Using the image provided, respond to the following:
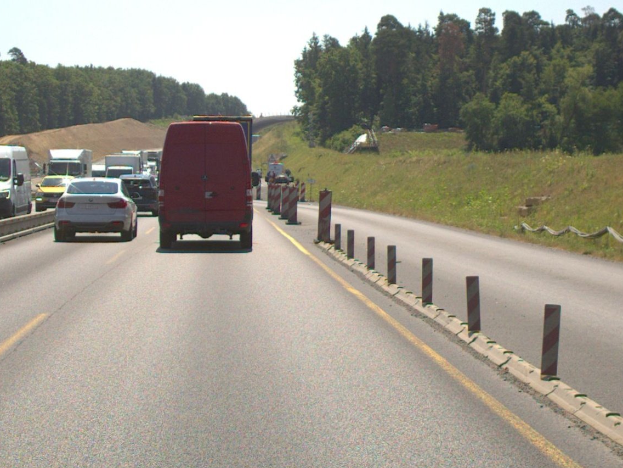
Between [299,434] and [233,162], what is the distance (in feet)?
87.9

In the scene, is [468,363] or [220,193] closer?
[468,363]

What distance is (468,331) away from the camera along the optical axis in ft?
60.7

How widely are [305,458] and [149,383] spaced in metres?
3.67

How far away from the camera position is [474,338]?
699 inches

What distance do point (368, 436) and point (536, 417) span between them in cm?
144

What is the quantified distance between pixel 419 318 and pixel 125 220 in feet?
75.4

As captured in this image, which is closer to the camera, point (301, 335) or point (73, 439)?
point (73, 439)

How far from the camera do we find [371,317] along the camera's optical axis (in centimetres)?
2035

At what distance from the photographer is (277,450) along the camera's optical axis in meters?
10.4

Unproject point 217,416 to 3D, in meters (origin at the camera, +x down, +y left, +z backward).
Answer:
(1.15, 0.60, -11.94)

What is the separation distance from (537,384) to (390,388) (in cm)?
120

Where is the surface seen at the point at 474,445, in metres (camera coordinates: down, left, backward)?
(1.20, -0.93, -10.85)

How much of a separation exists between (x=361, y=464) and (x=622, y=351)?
705 centimetres

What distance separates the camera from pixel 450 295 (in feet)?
78.9

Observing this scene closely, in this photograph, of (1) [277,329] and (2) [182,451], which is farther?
(1) [277,329]

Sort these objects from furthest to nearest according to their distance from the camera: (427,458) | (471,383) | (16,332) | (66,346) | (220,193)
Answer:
1. (220,193)
2. (16,332)
3. (66,346)
4. (471,383)
5. (427,458)

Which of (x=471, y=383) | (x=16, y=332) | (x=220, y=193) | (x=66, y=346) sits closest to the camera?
(x=471, y=383)

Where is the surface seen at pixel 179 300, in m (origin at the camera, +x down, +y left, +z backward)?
(0.80, 1.59, -22.50)

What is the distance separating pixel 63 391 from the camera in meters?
13.2

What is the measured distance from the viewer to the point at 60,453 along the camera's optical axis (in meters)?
10.3

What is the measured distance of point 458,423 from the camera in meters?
11.7

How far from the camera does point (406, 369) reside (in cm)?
1489
